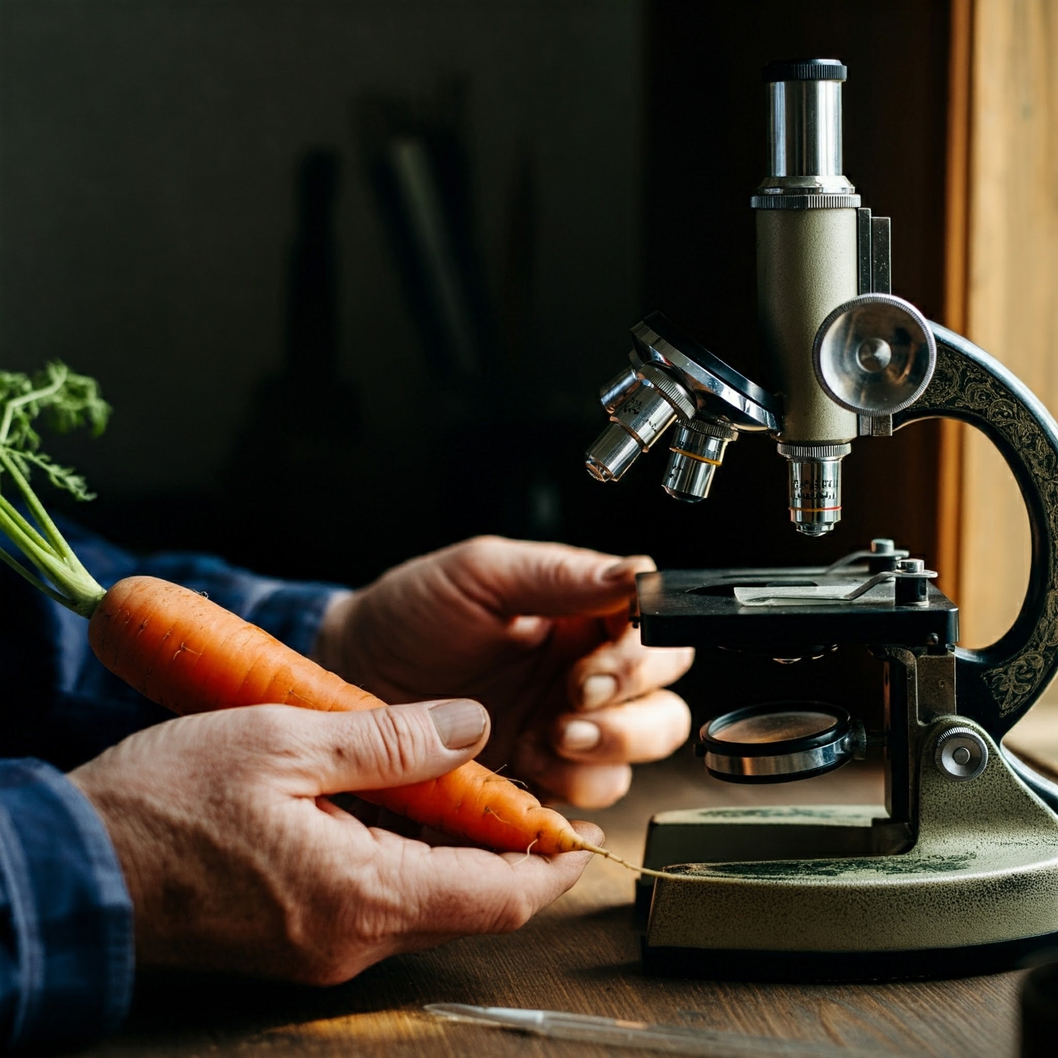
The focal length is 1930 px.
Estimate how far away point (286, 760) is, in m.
0.59
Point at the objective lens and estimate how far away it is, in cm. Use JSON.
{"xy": [637, 420], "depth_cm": 64.3}
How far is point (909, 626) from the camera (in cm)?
62.3
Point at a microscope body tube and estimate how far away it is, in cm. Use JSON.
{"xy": [807, 275], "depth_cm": 64.0}
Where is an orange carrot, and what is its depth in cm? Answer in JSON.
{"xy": [270, 670], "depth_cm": 67.5}
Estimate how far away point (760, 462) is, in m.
0.97
